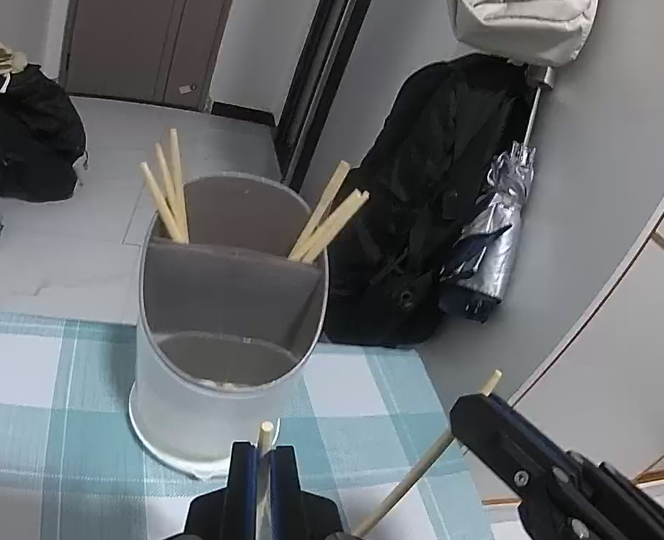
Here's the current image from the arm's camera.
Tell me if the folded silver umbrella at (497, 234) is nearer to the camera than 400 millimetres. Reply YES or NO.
NO.
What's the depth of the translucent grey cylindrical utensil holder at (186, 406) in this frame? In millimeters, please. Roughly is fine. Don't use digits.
Two hundred thirty-five millimetres.
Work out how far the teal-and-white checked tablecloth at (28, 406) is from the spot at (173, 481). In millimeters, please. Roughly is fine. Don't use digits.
One hundred twenty-seven millimetres.
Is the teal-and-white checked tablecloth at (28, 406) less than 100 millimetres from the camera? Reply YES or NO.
NO.
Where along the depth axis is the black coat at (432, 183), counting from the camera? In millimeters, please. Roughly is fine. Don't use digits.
Five hundred ten millimetres.
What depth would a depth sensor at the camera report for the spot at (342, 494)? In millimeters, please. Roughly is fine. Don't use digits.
Three hundred thirteen millimetres.
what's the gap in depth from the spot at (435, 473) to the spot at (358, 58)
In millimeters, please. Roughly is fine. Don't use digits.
Eight hundred seven millimetres.
